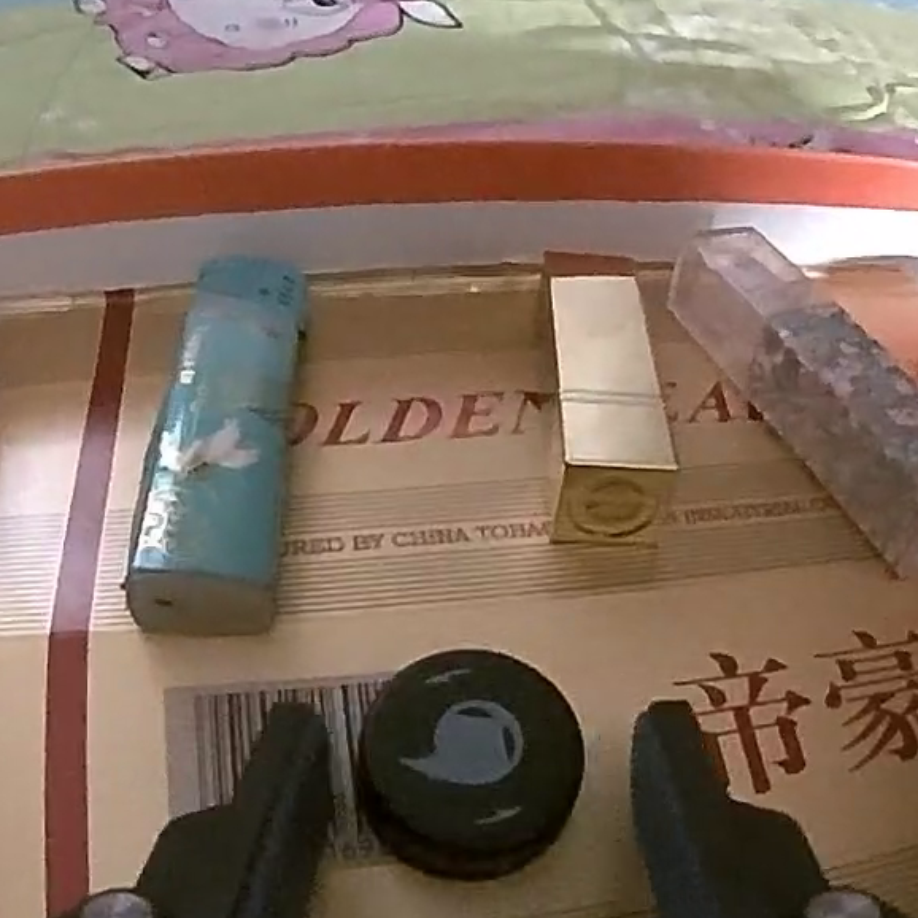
Along the camera's viewing axis, the round black lid is 118 millimetres out.
Measured across, the round black lid comes to 28 millimetres.
The glossy gold box is approximately 17 millimetres in width.
